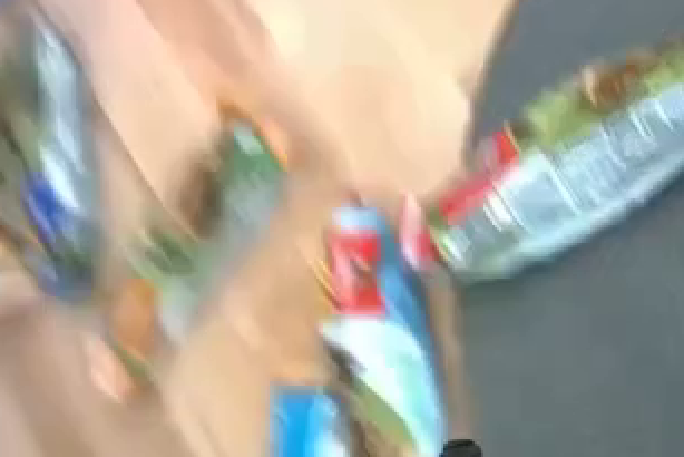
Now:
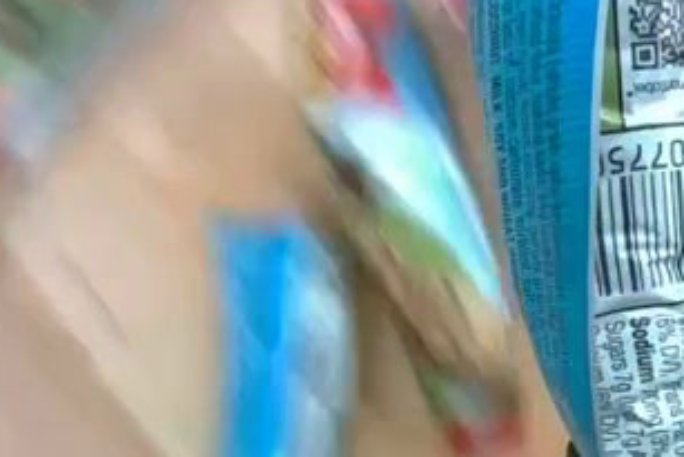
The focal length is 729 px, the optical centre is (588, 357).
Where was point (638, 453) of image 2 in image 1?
moved
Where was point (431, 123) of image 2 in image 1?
[407, 330]
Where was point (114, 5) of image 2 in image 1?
[226, 241]
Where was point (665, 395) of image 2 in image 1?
moved
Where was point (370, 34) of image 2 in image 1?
[367, 270]
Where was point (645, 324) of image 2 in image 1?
moved
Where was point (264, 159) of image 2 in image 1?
[311, 341]
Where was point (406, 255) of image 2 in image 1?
[376, 421]
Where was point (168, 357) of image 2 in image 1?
out of view
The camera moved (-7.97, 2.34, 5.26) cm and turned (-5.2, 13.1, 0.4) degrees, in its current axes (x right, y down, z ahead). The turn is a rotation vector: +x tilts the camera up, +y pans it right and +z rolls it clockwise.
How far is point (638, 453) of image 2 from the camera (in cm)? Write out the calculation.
Same point in image 1: it moved, so can't triangulate
Depth by eye ≈ 7.8 cm
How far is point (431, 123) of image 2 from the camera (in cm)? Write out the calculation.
Same point in image 1: (407, 330)
Lens distortion: small
Without the rotation = (407, 330) rotated by (5.2, -13.1, -0.4) degrees = (213, 260)
Disparity in x = 213 - 431 = -218 px
Pixels from centre = 213 - 588 = -375 px
Depth = (focal length * move right - pixels from centre * move ahead) / disparity = (729 * (-7.97) - (-375) * 5.26) / (-218) = (-5810.13 - (-1972.5)) / (-218) = -3837.63 / (-218) = 17.6 cm
